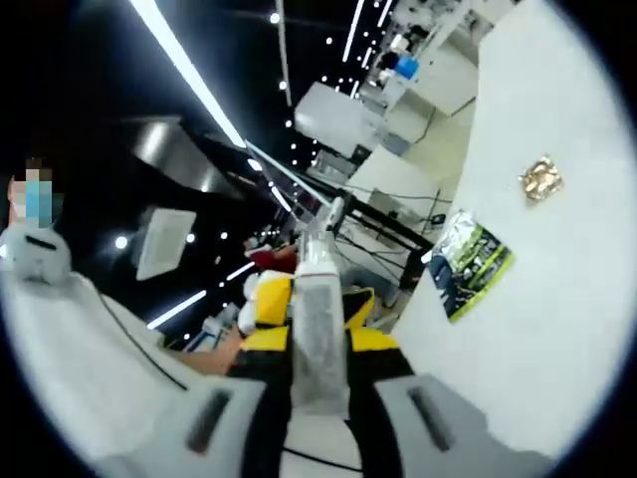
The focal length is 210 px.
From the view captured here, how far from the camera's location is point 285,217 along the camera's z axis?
4.89 meters

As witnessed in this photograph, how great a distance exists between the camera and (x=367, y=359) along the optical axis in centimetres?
7.7

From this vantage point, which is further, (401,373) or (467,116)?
(467,116)

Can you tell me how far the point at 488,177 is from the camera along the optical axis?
0.818 feet

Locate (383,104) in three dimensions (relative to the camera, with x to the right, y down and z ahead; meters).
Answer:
(1.182, -2.438, 3.146)

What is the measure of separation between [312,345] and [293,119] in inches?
202.78

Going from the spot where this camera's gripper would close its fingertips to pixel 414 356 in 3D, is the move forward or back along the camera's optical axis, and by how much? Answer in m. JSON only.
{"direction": "forward", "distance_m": 0.108}

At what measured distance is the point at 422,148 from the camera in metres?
2.81

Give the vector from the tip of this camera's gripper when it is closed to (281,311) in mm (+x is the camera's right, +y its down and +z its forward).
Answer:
(-36, -6, 2)

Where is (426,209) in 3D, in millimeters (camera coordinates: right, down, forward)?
(1002, -251, 1761)

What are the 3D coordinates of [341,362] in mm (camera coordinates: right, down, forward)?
(11, 62, 88)

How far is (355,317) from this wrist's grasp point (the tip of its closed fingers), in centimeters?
1.7

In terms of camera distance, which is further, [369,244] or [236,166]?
[236,166]

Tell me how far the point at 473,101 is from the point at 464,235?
8.740 feet

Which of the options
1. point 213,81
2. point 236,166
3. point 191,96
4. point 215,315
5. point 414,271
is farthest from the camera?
point 215,315

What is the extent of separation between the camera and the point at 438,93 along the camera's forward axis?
184.5 cm

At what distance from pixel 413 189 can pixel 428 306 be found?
5.606 feet

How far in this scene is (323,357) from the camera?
0.285 feet

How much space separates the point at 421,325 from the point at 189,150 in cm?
58.7

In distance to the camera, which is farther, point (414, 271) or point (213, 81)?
point (213, 81)

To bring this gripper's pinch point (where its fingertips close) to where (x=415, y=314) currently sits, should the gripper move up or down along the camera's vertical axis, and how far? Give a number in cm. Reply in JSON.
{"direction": "down", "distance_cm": 6.9}

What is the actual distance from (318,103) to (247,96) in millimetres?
1873

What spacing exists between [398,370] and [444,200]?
1.98 metres

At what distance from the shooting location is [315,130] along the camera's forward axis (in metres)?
4.36

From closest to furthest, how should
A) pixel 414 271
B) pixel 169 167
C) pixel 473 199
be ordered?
pixel 473 199 < pixel 169 167 < pixel 414 271

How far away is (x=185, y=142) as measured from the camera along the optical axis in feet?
1.16

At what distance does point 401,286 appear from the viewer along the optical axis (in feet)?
5.29
